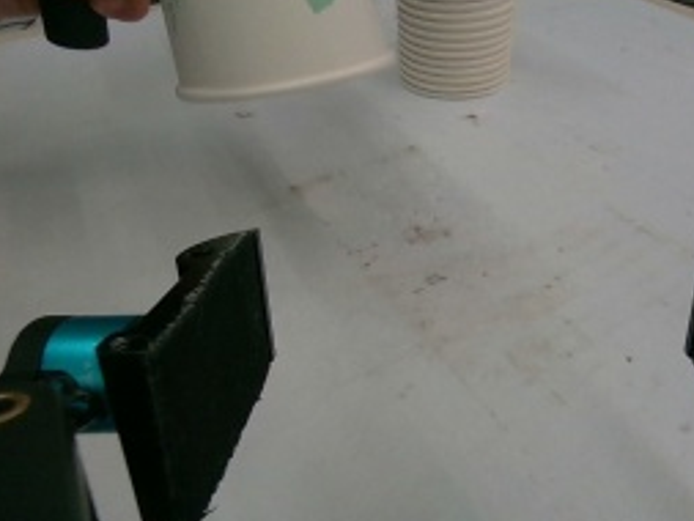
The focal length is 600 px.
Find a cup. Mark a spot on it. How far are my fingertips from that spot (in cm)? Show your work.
Where the fingertips would meet: pixel (479, 333), depth ≈ 11.2 cm
Cup: pixel (272, 31), depth ≈ 16.0 cm
Ahead = object depth - fingertip depth = 16.0 - 11.2 = 4.8 cm
Right of the fingertips ≈ -5.2 cm
Down from the fingertips ≈ -7.8 cm
Straight-line distance = sqrt(ahead^2 + right^2 + down^2) = sqrt(4.8^2 + (-5.2)^2 + (-7.8)^2) = 10.5 cm
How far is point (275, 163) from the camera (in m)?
0.317
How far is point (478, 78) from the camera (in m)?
0.365
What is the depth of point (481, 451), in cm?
19.0
